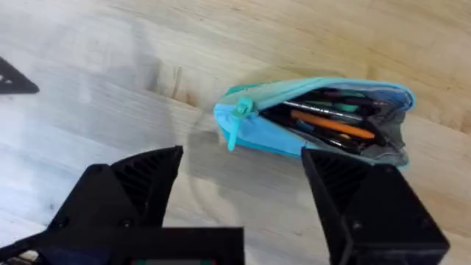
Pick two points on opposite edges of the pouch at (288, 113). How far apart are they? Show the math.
Actual size ≈ 22.6 cm
Edges: (214, 107), (400, 124)
Size in pixels = √((400 - 214)² + (124 - 107)²) = 187 px
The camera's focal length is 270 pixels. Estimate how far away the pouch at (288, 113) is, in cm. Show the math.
Distance from the camera = focal length × actual size / size in pixels = 270 × 22.6 / 187 = 32.6 cm
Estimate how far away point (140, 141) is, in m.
0.378
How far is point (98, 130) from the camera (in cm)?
37.9
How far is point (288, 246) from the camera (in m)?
0.381
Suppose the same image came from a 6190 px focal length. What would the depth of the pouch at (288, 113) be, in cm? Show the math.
Distance from the camera = focal length × actual size / size in pixels = 6190 × 22.6 / 187 = 748.1 cm
